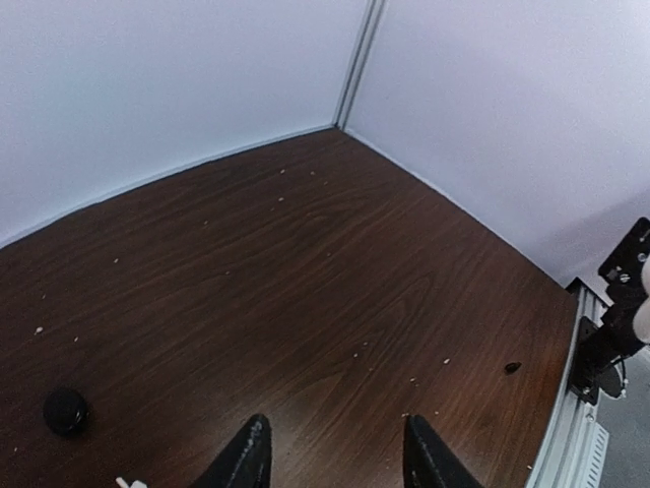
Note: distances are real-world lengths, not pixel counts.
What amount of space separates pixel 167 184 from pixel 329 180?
0.976 ft

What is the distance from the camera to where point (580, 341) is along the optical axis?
493mm

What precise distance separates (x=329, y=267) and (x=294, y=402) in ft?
0.666

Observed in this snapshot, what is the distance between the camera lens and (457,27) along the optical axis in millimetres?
581

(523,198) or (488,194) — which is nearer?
(523,198)

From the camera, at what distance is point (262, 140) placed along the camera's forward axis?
2.302 feet

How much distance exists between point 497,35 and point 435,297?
0.537 m

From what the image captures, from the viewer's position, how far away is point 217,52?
481 mm

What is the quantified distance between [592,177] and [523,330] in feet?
1.139

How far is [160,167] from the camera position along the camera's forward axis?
0.533 m

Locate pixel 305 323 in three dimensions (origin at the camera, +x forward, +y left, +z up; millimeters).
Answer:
(404, 34, -83)

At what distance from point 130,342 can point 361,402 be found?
0.262m

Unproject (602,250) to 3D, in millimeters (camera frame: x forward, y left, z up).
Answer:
(571, -570, 8)

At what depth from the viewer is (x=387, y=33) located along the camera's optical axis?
0.684 m

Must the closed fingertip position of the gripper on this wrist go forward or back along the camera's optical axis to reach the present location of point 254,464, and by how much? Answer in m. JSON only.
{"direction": "back", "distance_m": 0.019}

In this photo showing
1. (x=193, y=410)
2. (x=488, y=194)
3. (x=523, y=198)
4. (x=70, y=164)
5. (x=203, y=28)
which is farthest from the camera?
(x=488, y=194)

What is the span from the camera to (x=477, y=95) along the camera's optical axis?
62.5cm

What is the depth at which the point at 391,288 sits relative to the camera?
1.582 feet

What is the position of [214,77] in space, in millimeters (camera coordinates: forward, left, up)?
(510, 204, 303)

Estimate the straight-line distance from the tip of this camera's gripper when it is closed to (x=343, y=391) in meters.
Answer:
0.278

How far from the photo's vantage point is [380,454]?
1.016 feet

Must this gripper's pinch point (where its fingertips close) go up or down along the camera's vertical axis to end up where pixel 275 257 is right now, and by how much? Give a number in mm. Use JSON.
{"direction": "up", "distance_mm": 48}

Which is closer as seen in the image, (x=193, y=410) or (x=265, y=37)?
(x=193, y=410)

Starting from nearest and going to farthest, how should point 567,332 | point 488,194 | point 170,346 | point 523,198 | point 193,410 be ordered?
point 193,410 < point 170,346 < point 567,332 < point 523,198 < point 488,194

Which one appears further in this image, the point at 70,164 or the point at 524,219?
the point at 524,219

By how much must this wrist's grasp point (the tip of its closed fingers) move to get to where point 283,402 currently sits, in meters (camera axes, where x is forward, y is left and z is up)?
(0.236, 0.053, -0.099)

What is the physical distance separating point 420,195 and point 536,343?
14.60 inches
